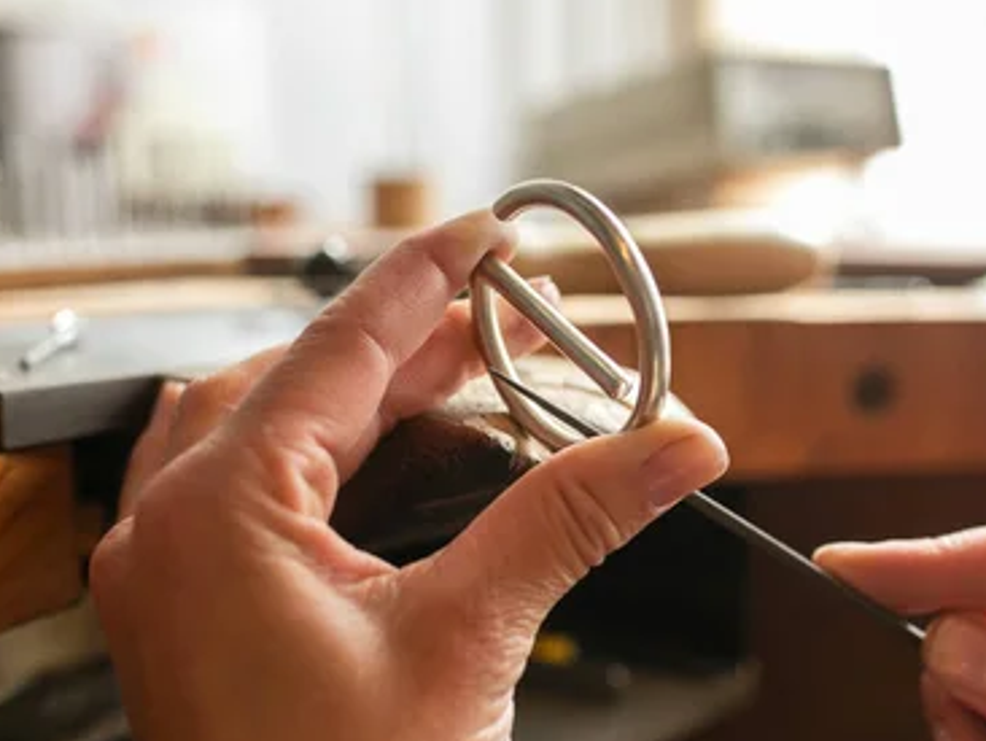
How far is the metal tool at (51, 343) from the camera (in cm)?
48.0
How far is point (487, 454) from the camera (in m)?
0.369
